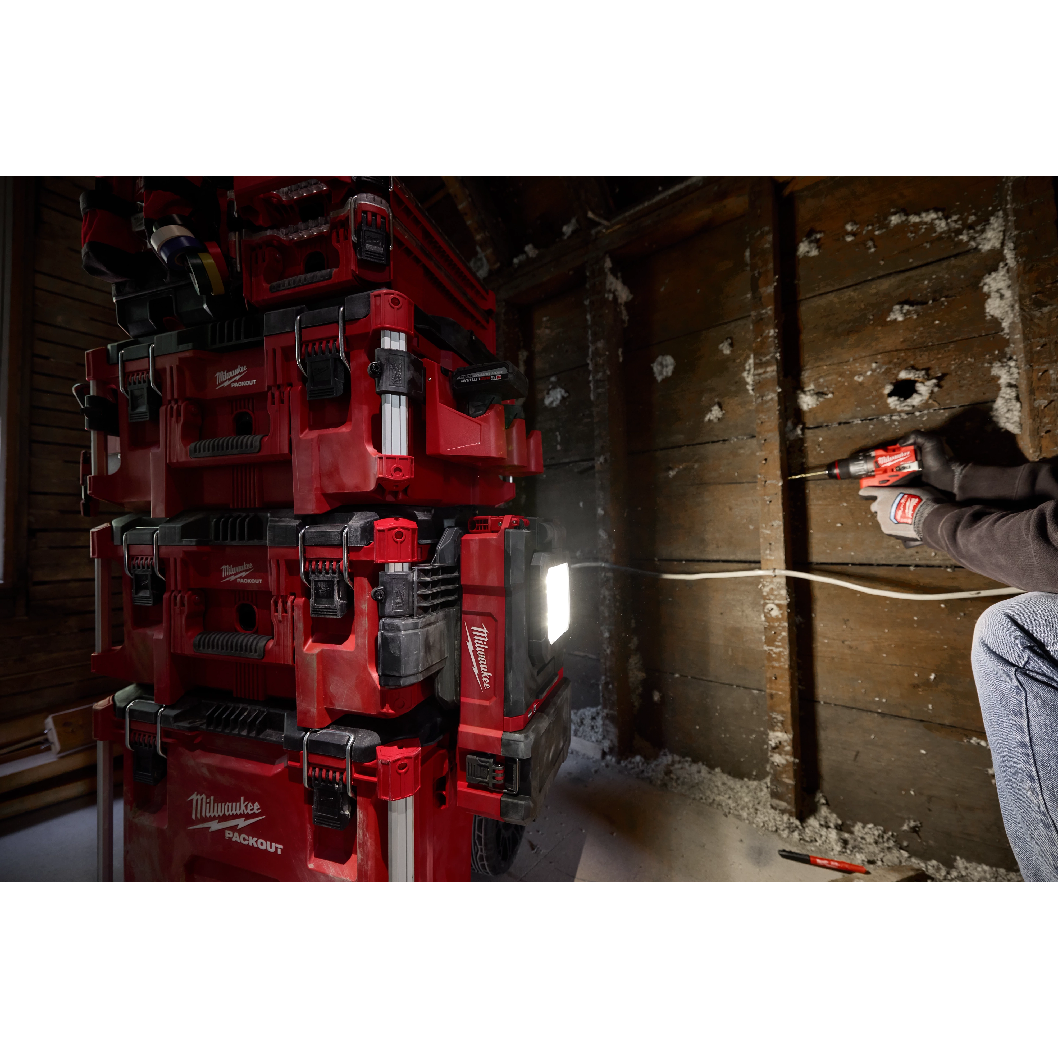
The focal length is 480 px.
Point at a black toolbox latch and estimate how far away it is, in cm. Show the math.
Pixel: (329, 788)
Opposite edges: (314, 731), (338, 830)
Apparent span = √((338 - 314)² + (830 - 731)²) = 102 px
True span ≈ 13.8 cm
Distance from the camera = focal length × true span / apparent span = 480 × 13.8 / 102 = 64.9 cm
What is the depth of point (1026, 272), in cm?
71.4
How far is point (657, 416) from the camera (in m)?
1.09
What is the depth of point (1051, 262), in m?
0.70
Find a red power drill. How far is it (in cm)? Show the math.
Pixel: (874, 467)
Opposite edges: (790, 476), (921, 460)
Apparent span = √((921 - 790)² + (476 - 460)²) = 132 px
True span ≈ 21.6 cm
Distance from the camera = focal length × true span / apparent span = 480 × 21.6 / 132 = 78.5 cm
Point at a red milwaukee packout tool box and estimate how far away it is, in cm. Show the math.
Pixel: (307, 414)
Opposite edges: (88, 417), (520, 407)
Apparent span = √((520 - 88)² + (417 - 407)²) = 432 px
True span ≈ 65.4 cm
Distance from the camera = focal length × true span / apparent span = 480 × 65.4 / 432 = 72.7 cm
